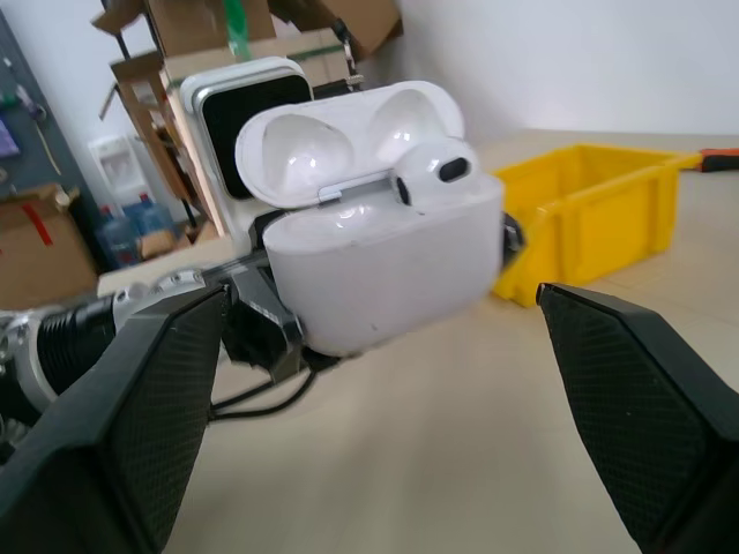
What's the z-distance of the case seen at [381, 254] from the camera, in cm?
9.2
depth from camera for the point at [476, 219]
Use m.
0.096
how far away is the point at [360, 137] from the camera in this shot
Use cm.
10.2
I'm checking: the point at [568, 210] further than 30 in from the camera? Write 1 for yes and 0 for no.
0
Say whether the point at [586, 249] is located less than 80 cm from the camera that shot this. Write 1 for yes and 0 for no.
1
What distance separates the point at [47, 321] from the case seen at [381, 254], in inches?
8.5
